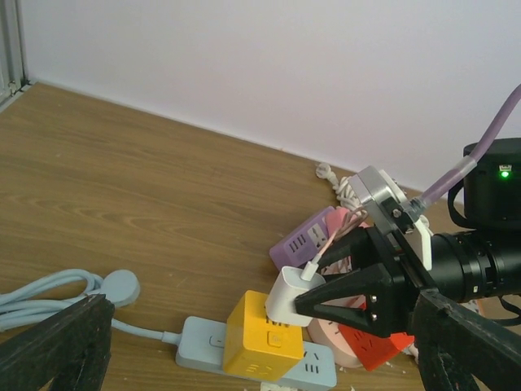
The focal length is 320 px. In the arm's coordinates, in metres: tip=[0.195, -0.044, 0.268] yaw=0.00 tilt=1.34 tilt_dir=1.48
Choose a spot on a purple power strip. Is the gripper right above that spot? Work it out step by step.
Purple power strip: at (297, 248)
Going straight down, the gripper lands: below the picture
Offset right in the picture ≈ 0.143 m
Offset up in the picture ≈ 0.247 m
Picture right, in the arm's axes = (cos(yaw), sin(yaw)) = (cos(0.00), sin(0.00)) = (1.000, 0.000)
Picture up, in the arm's axes = (-sin(yaw), cos(yaw)) = (0.000, 1.000)
Move = offset right × picture right + offset up × picture up = 0.143 × (1.000, 0.000) + 0.247 × (0.000, 1.000) = (0.143, 0.247) m
Goal = tip + move = (0.195, -0.044) + (0.143, 0.247) = (0.338, 0.203) m
Length of the move = √(0.143² + 0.247²) = 0.285 m
Lined up (within 0.02 m)? 0.285 ≥ 0.02, so no
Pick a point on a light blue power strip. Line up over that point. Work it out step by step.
Light blue power strip: at (201, 345)
Going straight down, the gripper lands: below the picture
Offset right in the picture ≈ 0.030 m
Offset up in the picture ≈ 0.098 m
Picture right, in the arm's axes = (cos(yaw), sin(yaw)) = (cos(0.00), sin(0.00)) = (1.000, 0.000)
Picture up, in the arm's axes = (-sin(yaw), cos(yaw)) = (0.000, 1.000)
Move = offset right × picture right + offset up × picture up = 0.030 × (1.000, 0.000) + 0.098 × (0.000, 1.000) = (0.030, 0.098) m
Goal = tip + move = (0.195, -0.044) + (0.030, 0.098) = (0.225, 0.054) m
Length of the move = √(0.030² + 0.098²) = 0.102 m
Lined up to begin with (within 0.02 m)? 0.102 ≥ 0.02, so no
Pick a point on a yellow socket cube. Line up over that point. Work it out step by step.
Yellow socket cube: at (263, 348)
Going straight down, the gripper lands: below the picture
Offset right in the picture ≈ 0.072 m
Offset up in the picture ≈ 0.077 m
Picture right, in the arm's axes = (cos(yaw), sin(yaw)) = (cos(0.00), sin(0.00)) = (1.000, 0.000)
Picture up, in the arm's axes = (-sin(yaw), cos(yaw)) = (0.000, 1.000)
Move = offset right × picture right + offset up × picture up = 0.072 × (1.000, 0.000) + 0.077 × (0.000, 1.000) = (0.072, 0.077) m
Goal = tip + move = (0.195, -0.044) + (0.072, 0.077) = (0.267, 0.033) m
Length of the move = √(0.072² + 0.077²) = 0.105 m
Lined up to begin with (within 0.02 m)? 0.105 ≥ 0.02, so no
